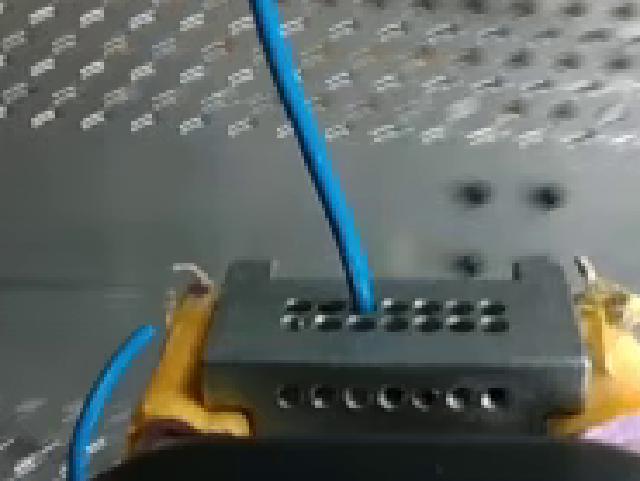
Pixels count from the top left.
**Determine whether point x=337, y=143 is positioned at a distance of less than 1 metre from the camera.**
Yes

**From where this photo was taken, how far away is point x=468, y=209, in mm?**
~452 millimetres

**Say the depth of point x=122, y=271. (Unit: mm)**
~470 millimetres

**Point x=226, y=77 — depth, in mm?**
~453 millimetres

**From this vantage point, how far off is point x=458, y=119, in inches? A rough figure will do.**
~18 inches

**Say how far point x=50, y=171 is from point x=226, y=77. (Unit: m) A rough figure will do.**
~0.09 metres

